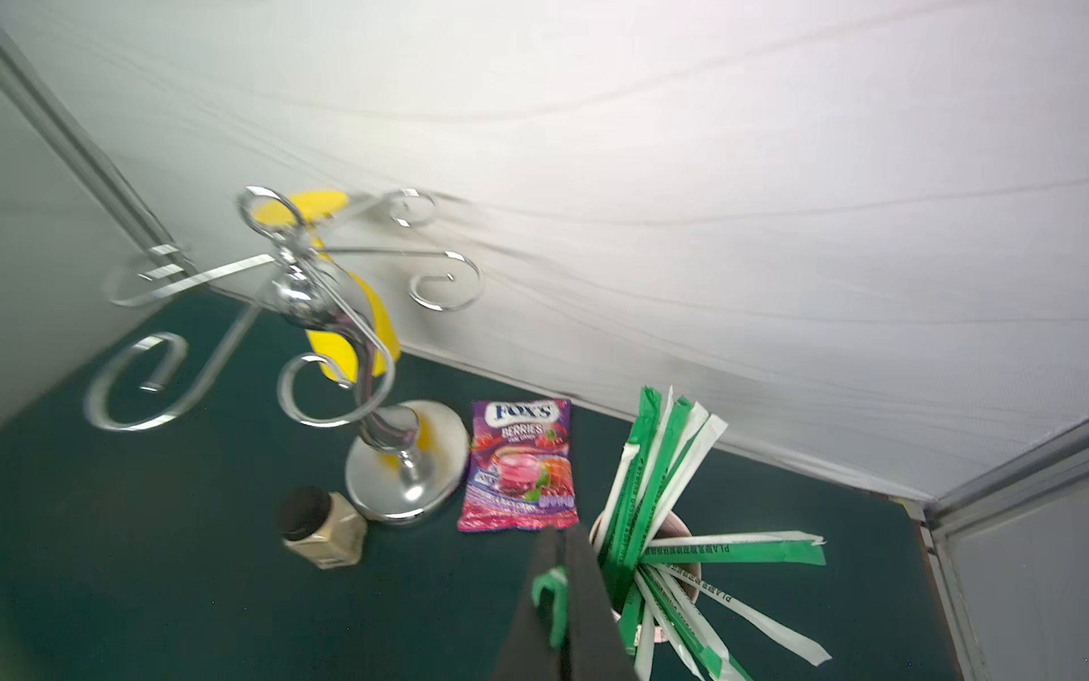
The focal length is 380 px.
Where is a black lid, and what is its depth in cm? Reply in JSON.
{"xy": [304, 509], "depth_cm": 34.5}
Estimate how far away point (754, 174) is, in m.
0.291
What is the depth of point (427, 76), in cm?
31.3
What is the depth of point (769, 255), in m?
0.331
